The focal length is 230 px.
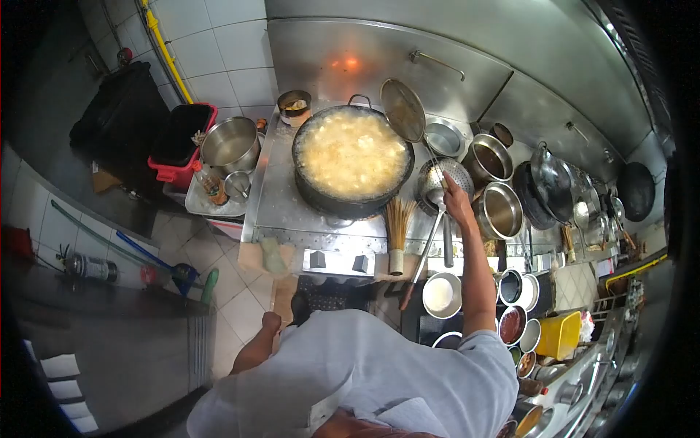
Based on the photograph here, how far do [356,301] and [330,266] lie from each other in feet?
2.44

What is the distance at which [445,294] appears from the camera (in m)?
0.74

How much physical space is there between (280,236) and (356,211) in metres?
0.30

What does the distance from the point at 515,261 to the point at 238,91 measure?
1751 millimetres

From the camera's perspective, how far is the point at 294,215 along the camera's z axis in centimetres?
85.7

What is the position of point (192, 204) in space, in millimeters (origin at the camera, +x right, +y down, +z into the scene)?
(-677, -14, 862)

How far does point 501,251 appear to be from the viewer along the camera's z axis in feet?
2.60

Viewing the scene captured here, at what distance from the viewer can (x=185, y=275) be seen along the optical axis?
1.27 m

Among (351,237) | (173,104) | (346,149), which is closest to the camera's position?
(346,149)

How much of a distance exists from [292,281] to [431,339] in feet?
3.14

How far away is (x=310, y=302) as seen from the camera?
1.36 meters

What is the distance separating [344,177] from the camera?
73.5cm

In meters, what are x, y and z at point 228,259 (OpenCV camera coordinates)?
(-0.781, 0.359, 1.404)

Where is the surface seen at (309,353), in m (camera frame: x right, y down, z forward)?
(-0.047, 0.222, 0.287)

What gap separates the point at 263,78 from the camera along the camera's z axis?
1029 mm

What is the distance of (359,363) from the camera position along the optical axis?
25.1 cm

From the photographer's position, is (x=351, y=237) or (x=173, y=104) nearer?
(x=351, y=237)

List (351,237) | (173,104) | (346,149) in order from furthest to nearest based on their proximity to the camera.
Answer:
(173,104)
(351,237)
(346,149)

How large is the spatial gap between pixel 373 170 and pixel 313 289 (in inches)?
37.69

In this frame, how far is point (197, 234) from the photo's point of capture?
4.820 feet

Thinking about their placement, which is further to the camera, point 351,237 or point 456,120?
point 456,120

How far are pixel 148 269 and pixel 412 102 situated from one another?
177.8 centimetres
